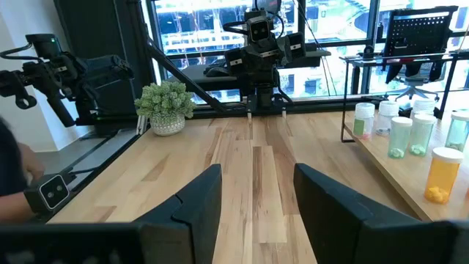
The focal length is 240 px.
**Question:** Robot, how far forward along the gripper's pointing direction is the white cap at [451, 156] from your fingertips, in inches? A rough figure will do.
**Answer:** around 5 in

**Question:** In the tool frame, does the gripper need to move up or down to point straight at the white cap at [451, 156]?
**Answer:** down

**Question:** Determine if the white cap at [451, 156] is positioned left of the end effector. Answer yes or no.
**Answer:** no

